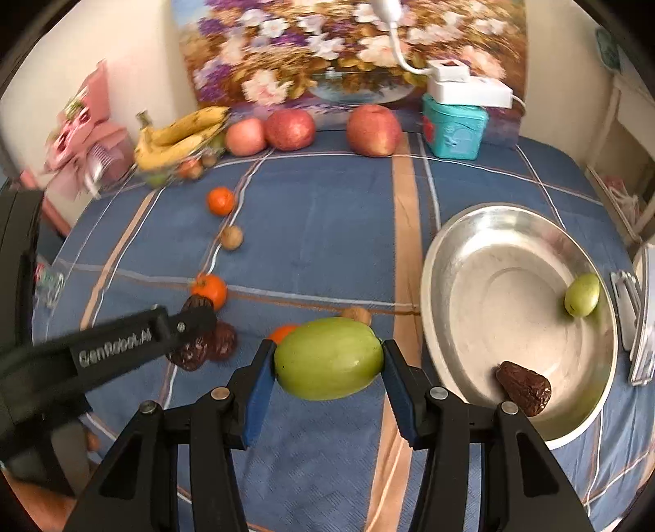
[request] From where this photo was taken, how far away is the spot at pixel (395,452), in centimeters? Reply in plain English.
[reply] The spot at pixel (395,452) has a depth from the camera of 14.7 cm.
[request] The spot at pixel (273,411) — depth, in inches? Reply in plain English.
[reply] The range from the camera to the spot at pixel (273,411) is 6.9 in.
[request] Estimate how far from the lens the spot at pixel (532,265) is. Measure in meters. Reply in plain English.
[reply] From where the picture was taken, the spot at pixel (532,265) is about 0.200 m away.
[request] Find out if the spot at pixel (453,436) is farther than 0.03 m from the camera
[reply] yes
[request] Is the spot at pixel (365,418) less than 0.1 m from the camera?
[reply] no
